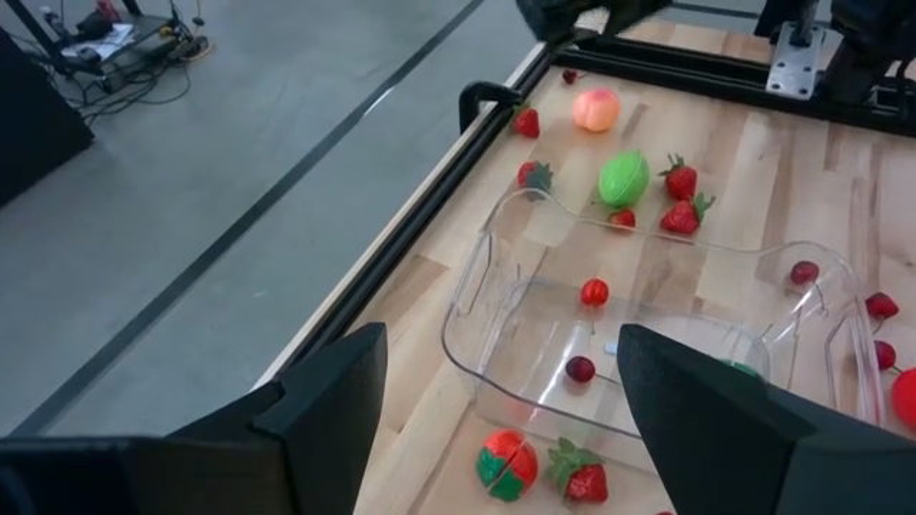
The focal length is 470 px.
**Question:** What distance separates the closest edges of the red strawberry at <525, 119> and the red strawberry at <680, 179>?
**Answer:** Approximately 15.3 cm

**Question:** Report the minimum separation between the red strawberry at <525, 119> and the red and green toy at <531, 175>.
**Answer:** Approximately 7.6 cm

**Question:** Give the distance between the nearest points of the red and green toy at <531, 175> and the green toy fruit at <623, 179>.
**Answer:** Approximately 5.1 cm

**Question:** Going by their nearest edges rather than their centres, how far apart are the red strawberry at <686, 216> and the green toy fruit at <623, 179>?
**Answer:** Approximately 3.0 cm

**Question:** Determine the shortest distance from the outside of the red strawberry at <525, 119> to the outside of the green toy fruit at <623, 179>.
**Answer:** Approximately 11.4 cm

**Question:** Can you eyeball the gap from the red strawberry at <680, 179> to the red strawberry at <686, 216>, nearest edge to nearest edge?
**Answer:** Approximately 2.6 cm

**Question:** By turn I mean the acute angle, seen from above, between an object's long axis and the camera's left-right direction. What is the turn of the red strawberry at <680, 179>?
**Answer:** Approximately 86°

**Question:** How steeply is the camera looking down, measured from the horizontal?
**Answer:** Approximately 52°

